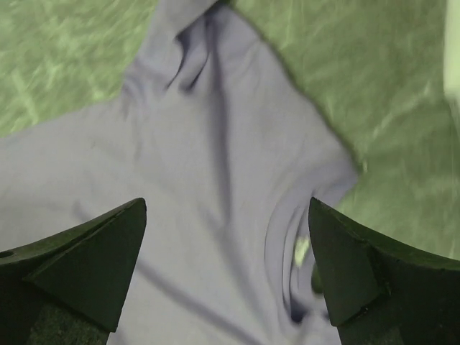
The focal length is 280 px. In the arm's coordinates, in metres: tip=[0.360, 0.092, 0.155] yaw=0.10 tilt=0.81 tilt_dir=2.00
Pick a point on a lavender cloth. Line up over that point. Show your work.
Lavender cloth: at (208, 134)
Where the gripper would land: (278, 173)
Gap right in the image ≈ -0.076 m
Gap up in the image ≈ 0.039 m
Image right, in the arm's axes = (cos(yaw), sin(yaw)) = (cos(0.10), sin(0.10)) = (0.995, 0.100)
Image up, in the arm's axes = (-sin(yaw), cos(yaw)) = (-0.100, 0.995)
Move = gap right * image right + gap up * image up = -0.076 * (0.995, 0.100) + 0.039 * (-0.100, 0.995) = (-0.080, 0.031) m
Goal = tip + move = (0.360, 0.092) + (-0.080, 0.031) = (0.280, 0.123) m
Length of the move = sqrt((-0.080)^2 + 0.031^2) = 0.086 m
Lined up before the move (within 0.02 m)? 0.086 >= 0.02, so no
